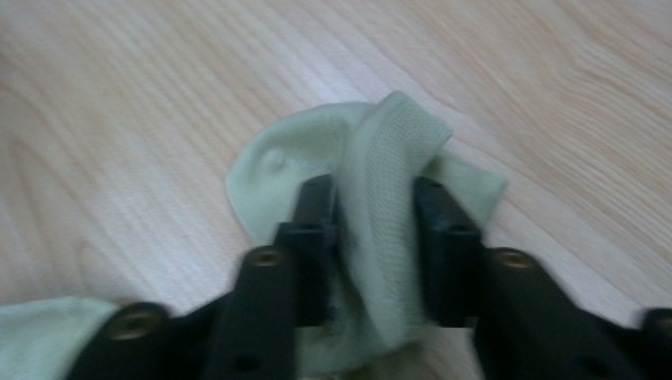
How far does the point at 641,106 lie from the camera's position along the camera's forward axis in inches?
5.02

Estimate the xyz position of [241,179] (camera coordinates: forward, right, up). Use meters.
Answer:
(0.107, -0.029, 0.003)

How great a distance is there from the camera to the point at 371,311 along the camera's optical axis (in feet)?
0.289

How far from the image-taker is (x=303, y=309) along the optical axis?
7.1 cm

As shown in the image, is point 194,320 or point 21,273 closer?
point 194,320

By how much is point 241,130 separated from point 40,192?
0.073m

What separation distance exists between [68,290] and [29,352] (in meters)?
0.029

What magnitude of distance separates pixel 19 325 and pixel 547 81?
7.19 inches

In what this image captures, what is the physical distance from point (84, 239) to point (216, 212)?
44 mm

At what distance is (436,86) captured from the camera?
0.430ft

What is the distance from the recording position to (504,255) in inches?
2.77

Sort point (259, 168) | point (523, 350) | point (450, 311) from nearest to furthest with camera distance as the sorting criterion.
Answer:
point (523, 350) < point (450, 311) < point (259, 168)

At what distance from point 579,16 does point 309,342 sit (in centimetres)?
16.2

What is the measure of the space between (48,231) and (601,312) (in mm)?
181

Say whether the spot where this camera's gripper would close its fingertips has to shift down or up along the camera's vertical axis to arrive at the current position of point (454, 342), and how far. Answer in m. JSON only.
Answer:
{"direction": "down", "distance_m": 0.037}

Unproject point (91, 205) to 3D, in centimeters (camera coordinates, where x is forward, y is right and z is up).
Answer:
(11.8, -8.4, -0.5)

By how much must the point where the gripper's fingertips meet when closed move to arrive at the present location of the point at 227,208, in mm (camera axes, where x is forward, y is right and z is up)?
(2, -45, 0)

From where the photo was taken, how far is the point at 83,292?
109mm

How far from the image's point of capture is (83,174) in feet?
0.399

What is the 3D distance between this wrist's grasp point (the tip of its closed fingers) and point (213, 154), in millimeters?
57

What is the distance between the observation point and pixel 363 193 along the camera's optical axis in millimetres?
95

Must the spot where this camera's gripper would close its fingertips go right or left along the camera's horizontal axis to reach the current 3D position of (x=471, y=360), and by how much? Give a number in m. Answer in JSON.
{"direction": "right", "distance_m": 0.032}

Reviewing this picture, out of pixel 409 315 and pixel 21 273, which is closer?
pixel 409 315

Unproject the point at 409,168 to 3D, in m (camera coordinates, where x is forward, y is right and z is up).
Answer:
(0.100, 0.022, 0.006)

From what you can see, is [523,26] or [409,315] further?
[523,26]

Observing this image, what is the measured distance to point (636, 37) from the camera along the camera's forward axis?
5.40 inches

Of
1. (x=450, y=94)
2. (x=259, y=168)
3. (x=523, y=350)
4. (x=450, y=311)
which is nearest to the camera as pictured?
(x=523, y=350)
